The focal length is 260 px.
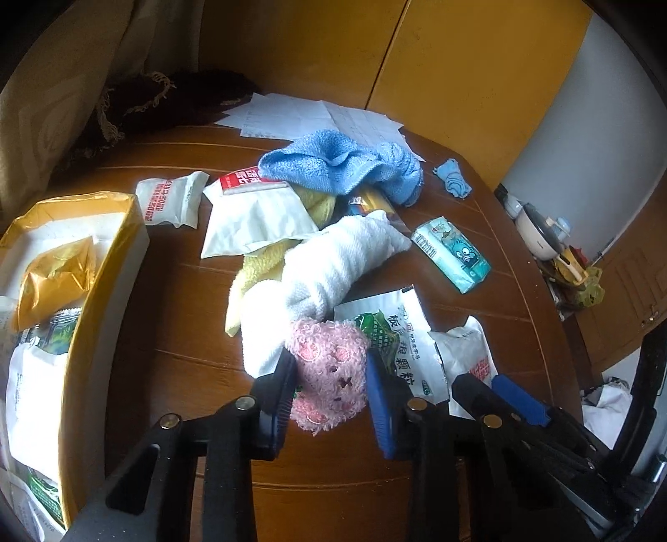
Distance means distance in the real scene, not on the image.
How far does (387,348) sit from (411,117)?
1.860 feet

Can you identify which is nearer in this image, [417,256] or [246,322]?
[246,322]

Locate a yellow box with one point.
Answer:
(96, 292)

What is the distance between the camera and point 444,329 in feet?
0.620

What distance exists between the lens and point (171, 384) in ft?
0.376

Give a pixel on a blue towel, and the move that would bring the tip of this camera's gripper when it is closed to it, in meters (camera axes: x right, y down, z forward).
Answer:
[338, 163], offset (0.008, -0.139, 0.067)

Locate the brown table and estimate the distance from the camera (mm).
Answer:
[175,317], 137 mm

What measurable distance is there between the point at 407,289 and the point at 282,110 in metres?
0.402

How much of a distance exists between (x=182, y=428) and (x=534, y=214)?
4.326 feet

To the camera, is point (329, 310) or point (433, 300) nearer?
point (329, 310)

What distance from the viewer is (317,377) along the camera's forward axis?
0.354 ft

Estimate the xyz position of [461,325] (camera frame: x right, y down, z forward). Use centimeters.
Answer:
(11.2, 3.3, 19.6)

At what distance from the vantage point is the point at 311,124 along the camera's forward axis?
34.9cm

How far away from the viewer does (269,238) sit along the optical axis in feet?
0.472

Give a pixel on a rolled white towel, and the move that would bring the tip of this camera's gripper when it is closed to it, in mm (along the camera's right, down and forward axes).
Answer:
(334,263), offset (3, -48, 14)

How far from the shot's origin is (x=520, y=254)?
320mm

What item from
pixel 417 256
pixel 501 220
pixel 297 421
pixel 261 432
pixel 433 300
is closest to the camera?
pixel 261 432

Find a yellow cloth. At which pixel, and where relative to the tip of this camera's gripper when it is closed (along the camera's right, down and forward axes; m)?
(267, 259), offset (-0.037, -0.052, 0.019)

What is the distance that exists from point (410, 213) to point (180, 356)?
0.259m

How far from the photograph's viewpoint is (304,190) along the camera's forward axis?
0.175 meters

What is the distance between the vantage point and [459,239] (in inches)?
9.19

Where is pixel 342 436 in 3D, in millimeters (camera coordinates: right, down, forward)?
(7, 83, 126)
